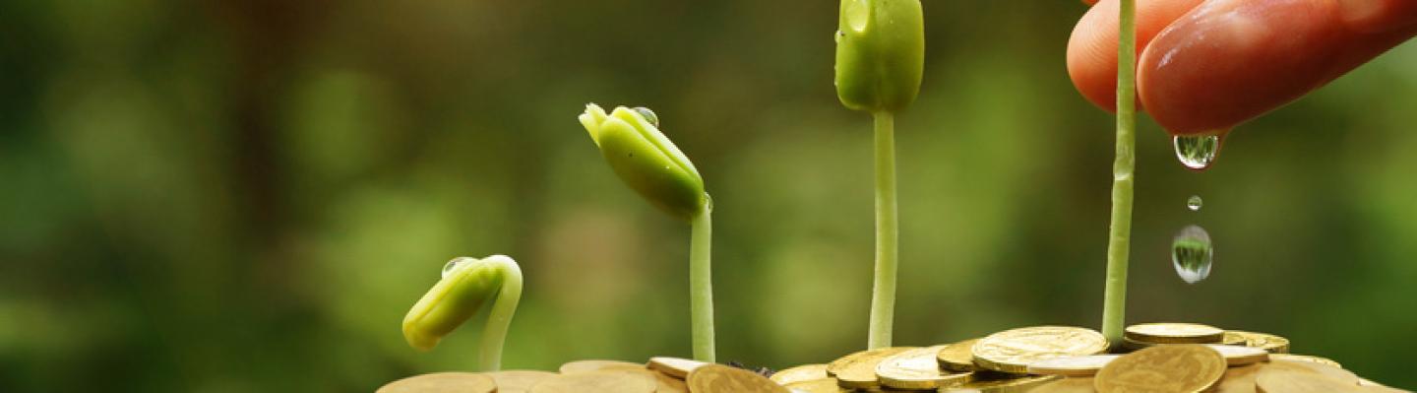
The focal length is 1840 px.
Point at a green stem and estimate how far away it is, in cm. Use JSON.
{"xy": [886, 232], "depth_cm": 30.6}
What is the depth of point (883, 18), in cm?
28.1
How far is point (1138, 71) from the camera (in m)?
0.266
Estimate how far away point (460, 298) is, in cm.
27.6
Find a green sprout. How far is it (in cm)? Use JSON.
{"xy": [662, 192], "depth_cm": 27.3}
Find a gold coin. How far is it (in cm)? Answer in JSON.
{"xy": [1034, 347], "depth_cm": 25.6}
